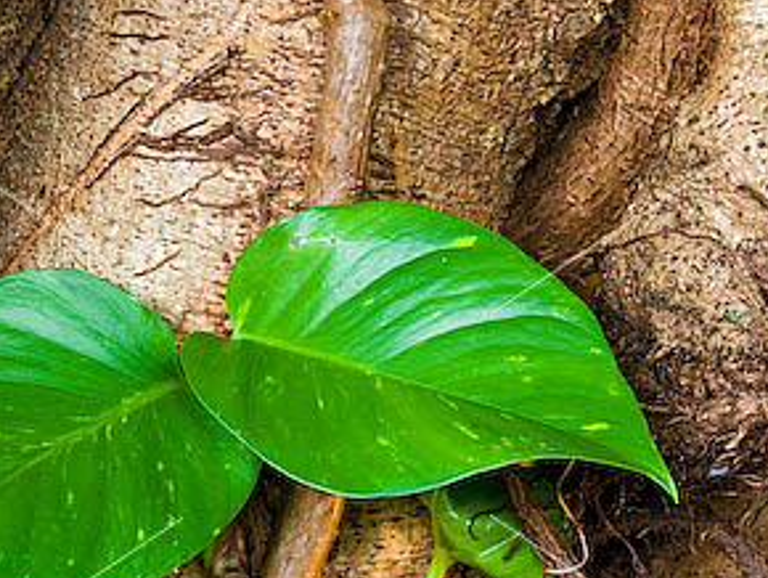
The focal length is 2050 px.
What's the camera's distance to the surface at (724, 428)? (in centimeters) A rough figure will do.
51
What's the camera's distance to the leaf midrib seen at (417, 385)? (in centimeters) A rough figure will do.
46
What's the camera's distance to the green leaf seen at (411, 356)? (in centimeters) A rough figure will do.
46
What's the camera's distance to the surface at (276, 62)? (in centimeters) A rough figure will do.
51
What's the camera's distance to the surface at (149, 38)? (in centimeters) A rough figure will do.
51
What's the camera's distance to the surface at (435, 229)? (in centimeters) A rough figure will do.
47
